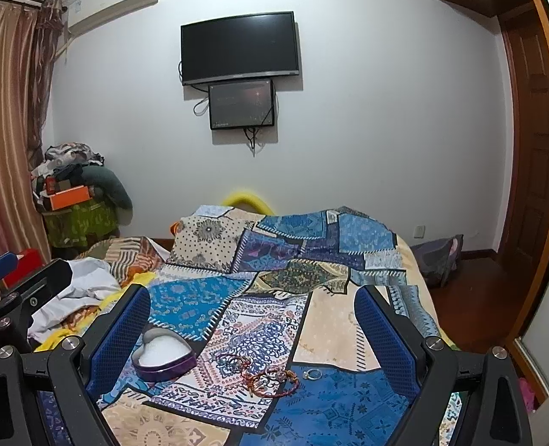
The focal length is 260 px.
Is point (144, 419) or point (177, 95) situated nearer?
point (144, 419)

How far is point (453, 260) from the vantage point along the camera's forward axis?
1.379 m

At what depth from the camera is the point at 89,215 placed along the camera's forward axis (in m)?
1.422

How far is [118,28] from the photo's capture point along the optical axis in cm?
131.5

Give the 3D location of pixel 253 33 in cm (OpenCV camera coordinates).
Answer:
(-10.0, -113.7, 128.2)

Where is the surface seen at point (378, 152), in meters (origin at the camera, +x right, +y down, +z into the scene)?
(0.667, -0.438, 1.540)

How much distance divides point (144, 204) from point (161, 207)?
148 mm

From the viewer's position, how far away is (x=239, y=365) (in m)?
0.323

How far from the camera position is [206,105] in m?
1.510

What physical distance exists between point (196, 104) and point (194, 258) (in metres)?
1.160

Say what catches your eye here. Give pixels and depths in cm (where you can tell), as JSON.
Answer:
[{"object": "ring", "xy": [312, 373]}, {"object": "bed", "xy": [335, 424], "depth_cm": 20.8}]

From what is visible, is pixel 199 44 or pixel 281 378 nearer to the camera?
pixel 281 378

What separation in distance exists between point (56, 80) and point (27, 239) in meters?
1.405

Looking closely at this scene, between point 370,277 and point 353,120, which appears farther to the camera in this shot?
point 353,120

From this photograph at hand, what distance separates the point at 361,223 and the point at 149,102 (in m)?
1.540

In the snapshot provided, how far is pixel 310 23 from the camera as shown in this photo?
50.78 inches

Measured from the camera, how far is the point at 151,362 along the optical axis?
1.088 ft

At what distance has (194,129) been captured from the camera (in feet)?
5.137
